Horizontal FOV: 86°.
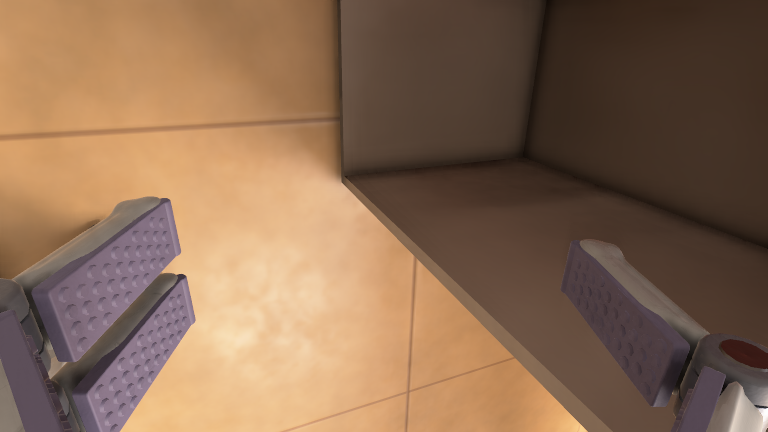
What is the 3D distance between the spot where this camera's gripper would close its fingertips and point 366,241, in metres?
0.591

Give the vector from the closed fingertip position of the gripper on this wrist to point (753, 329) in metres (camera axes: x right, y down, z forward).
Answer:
(0.282, 0.071, 0.182)

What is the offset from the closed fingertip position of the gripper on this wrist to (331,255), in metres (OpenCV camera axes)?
(-0.087, 0.052, 0.573)

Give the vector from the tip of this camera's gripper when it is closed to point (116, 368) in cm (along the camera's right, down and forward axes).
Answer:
(-6.1, 2.1, -3.4)

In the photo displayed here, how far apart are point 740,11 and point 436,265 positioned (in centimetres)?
41.5

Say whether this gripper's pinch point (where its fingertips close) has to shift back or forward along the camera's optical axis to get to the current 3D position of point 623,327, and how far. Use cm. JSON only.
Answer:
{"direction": "back", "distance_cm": 2.9}

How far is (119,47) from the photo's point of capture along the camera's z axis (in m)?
0.487

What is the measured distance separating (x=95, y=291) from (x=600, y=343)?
12.15 inches

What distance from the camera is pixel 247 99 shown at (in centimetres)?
56.2

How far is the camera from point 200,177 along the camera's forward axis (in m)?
0.576

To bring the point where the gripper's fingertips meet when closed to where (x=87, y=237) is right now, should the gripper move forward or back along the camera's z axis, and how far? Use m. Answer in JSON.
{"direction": "back", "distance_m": 0.036}

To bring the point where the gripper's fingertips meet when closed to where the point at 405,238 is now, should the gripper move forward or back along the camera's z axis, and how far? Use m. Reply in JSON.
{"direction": "forward", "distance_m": 0.325}

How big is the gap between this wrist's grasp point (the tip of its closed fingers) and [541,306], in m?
0.249

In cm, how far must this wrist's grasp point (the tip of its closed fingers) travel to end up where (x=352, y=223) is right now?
56.7

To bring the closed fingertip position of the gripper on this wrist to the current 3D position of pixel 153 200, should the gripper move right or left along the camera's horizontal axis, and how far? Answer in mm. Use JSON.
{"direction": "left", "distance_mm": 62}

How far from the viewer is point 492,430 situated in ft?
3.592

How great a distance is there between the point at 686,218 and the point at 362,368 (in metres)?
0.605

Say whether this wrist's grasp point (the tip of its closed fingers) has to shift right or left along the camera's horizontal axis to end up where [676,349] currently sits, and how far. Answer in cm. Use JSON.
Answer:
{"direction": "right", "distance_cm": 6.3}

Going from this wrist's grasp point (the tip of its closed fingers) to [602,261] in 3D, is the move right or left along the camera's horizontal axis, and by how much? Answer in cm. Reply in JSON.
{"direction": "right", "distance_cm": 6.4}

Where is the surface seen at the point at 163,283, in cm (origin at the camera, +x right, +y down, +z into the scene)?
(-6.6, 2.0, 12.4)
